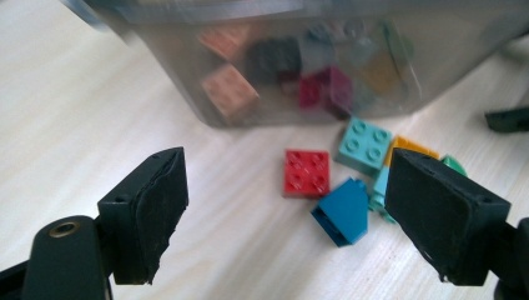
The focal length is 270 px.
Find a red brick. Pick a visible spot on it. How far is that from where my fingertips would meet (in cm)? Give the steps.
Where the fingertips would meet: at (287, 168), depth ≈ 11.4 cm
Red brick: at (307, 174), depth ≈ 19.1 cm
Forward = object depth - fingertip depth = 19.1 - 11.4 = 7.7 cm
Right of the fingertips ≈ 2.1 cm
Down from the fingertips ≈ 1.0 cm
Total distance = √(forward² + right² + down²) = √(7.7² + 2.1² + 1.0²) = 8.0 cm
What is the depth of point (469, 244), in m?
0.07
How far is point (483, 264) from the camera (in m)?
0.07
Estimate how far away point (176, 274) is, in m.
0.18
